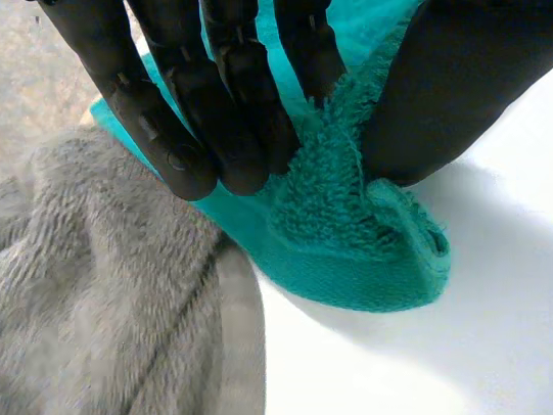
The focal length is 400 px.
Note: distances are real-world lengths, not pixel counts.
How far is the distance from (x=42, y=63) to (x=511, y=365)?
534mm

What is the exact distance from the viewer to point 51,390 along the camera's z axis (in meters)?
0.168

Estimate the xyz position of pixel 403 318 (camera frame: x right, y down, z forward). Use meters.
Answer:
(0.041, 0.036, 0.129)

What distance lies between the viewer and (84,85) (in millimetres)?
490

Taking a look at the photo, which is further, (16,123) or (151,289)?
(16,123)

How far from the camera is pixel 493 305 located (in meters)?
0.116

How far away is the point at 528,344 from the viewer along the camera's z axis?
0.355ft

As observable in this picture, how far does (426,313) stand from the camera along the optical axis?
0.411 feet

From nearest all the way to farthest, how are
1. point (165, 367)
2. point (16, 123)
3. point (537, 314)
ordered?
point (537, 314) < point (165, 367) < point (16, 123)

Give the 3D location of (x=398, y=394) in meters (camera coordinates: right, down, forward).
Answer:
(0.038, 0.058, 0.123)

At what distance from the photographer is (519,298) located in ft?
0.370

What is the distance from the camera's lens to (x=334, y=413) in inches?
5.21

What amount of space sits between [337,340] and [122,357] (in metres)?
0.082

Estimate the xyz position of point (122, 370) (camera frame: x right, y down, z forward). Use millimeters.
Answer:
(-58, 62, 154)

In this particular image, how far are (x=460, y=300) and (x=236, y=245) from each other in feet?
0.310

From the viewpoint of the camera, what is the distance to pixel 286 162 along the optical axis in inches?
5.07

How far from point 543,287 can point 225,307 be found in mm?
112

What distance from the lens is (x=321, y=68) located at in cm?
13.6

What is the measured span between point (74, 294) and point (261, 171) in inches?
4.30

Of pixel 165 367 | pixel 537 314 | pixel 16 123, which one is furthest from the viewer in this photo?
pixel 16 123

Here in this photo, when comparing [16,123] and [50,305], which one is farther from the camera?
[16,123]

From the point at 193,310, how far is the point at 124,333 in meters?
0.028

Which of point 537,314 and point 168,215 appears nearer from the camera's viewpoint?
point 537,314
